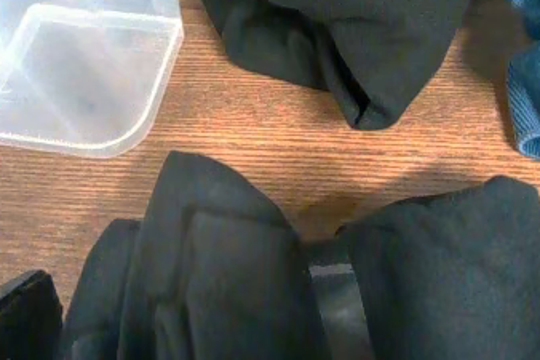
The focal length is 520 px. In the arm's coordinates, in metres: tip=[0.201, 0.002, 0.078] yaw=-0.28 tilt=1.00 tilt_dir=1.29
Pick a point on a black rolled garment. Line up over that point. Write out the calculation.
Black rolled garment: at (325, 287)
Going straight down, the gripper lands at: (304, 351)
Error right in the image ~ 0.007 m
Error up in the image ~ 0.021 m
Image right, in the arm's axes = (cos(yaw), sin(yaw)) = (cos(-0.28), sin(-0.28)) = (0.961, -0.276)
Image up, in the arm's axes = (-sin(yaw), cos(yaw)) = (0.276, 0.961)
Move = error right * image right + error up * image up = 0.007 * (0.961, -0.276) + 0.021 * (0.276, 0.961) = (0.013, 0.018) m
Goal = tip + move = (0.201, 0.002) + (0.013, 0.018) = (0.214, 0.020) m
Length of the move = sqrt(0.013**2 + 0.018**2) = 0.022 m
Lined up before the move (within 0.02 m)? 0.022 >= 0.02, so no
